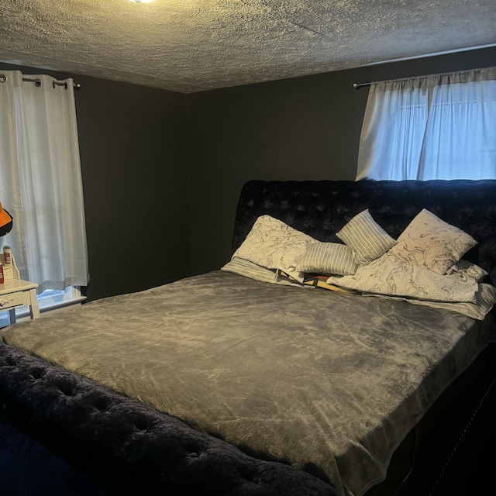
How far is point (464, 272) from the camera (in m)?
2.848
